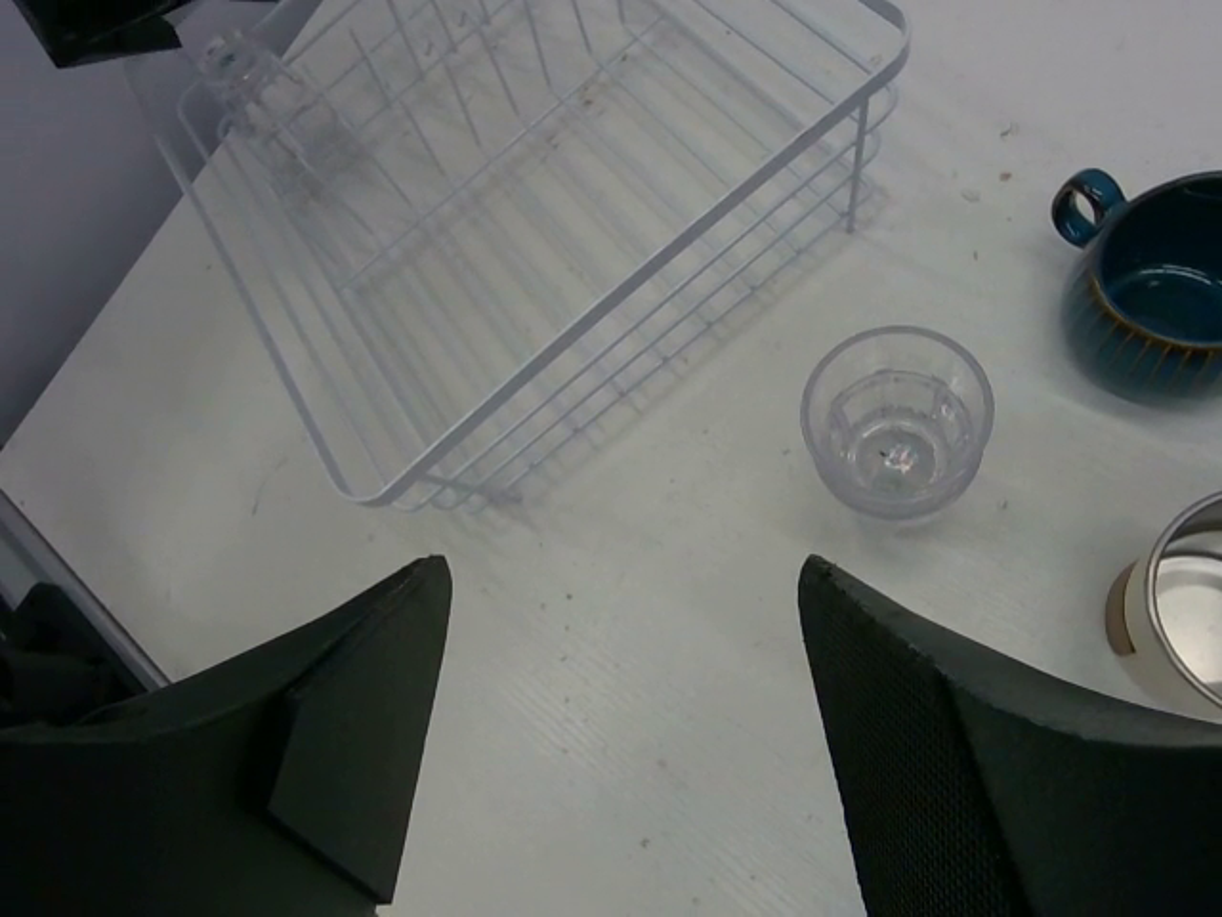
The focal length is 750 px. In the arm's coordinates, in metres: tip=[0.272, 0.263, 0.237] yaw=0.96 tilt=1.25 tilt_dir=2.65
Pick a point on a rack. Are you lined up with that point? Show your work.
Rack: at (583, 180)
Going straight down, the gripper lands at: (787, 665)
Gap right in the picture ≈ -0.104 m
Gap up in the picture ≈ 0.300 m
Picture right, in the arm's axes = (cos(yaw), sin(yaw)) = (cos(0.96), sin(0.96)) = (0.574, 0.819)
Picture up, in the arm's axes = (-sin(yaw), cos(yaw)) = (-0.819, 0.574)
Move = gap right · picture right + gap up · picture up = -0.104 · (0.574, 0.819) + 0.300 · (-0.819, 0.574) = (-0.305, 0.087) m
Target = tip + move = (0.272, 0.263) + (-0.305, 0.087) = (-0.033, 0.350) m
Length of the move = √((-0.305)² + 0.087²) = 0.317 m
Lined up (within 0.02 m)? 0.317 ≥ 0.02, so no
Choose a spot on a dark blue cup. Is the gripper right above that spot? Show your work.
Dark blue cup: at (1142, 297)
Going straight down, the gripper lands at: (787, 665)
Gap right in the picture ≈ 0.173 m
Gap up in the picture ≈ 0.157 m
Picture right, in the arm's axes = (cos(yaw), sin(yaw)) = (cos(0.96), sin(0.96)) = (0.574, 0.819)
Picture up, in the arm's axes = (-sin(yaw), cos(yaw)) = (-0.819, 0.574)
Move = gap right · picture right + gap up · picture up = 0.173 · (0.574, 0.819) + 0.157 · (-0.819, 0.574) = (-0.029, 0.232) m
Target = tip + move = (0.272, 0.263) + (-0.029, 0.232) = (0.243, 0.495) m
Length of the move = √((-0.029)² + 0.232²) = 0.234 m
Lined up (within 0.02 m)? 0.234 ≥ 0.02, so no
